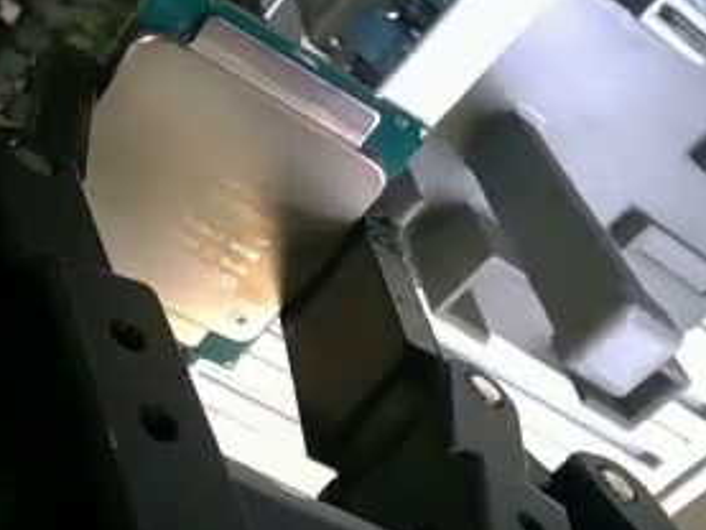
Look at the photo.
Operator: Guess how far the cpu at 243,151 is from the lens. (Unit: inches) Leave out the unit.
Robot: 5.4
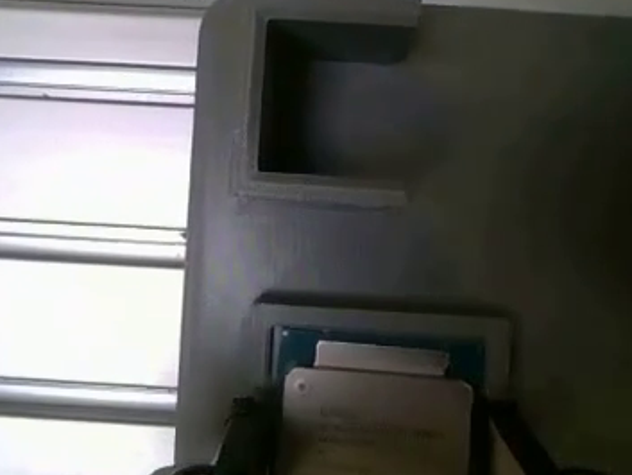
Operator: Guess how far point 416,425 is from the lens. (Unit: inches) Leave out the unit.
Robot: 6.2
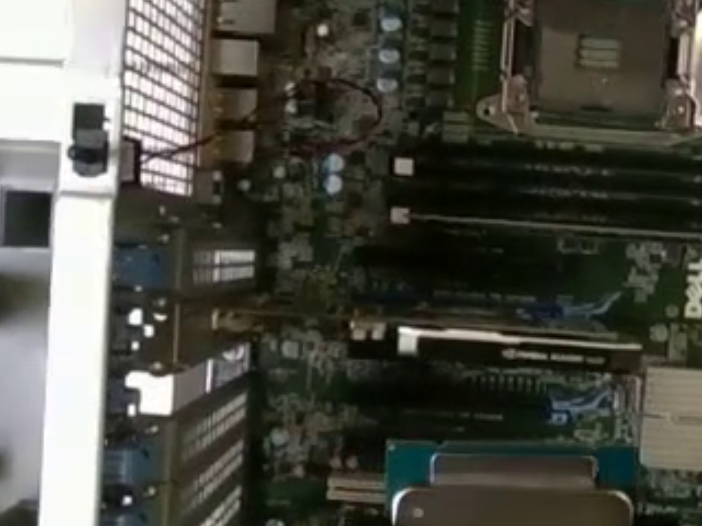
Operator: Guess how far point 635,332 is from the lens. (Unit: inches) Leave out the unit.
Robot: 14.7
